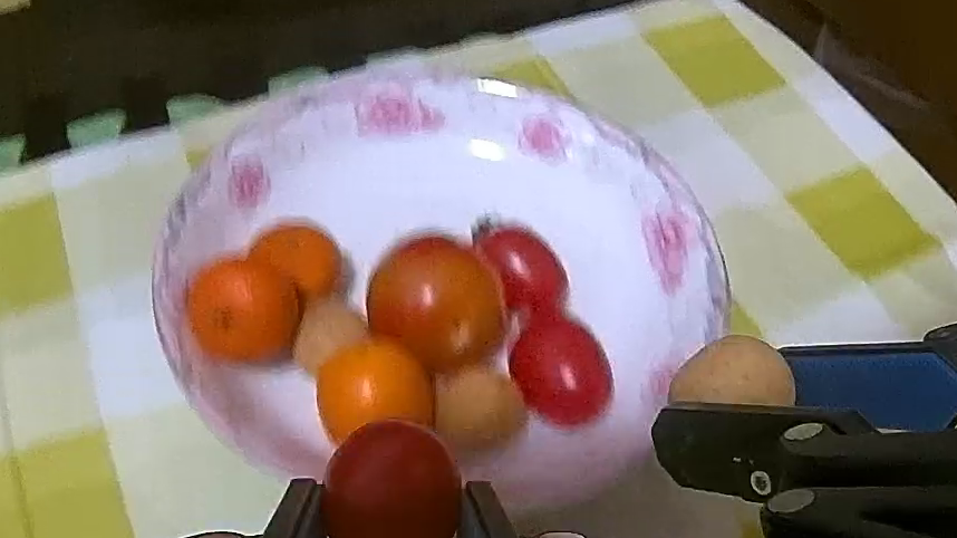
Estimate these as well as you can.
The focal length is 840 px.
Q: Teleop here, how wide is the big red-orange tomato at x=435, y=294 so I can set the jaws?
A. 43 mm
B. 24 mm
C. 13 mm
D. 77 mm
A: A
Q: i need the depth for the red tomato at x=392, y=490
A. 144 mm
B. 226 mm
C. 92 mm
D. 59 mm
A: A
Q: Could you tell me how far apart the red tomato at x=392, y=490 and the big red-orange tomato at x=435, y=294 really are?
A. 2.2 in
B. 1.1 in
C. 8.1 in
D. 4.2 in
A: D
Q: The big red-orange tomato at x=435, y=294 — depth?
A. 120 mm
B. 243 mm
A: B
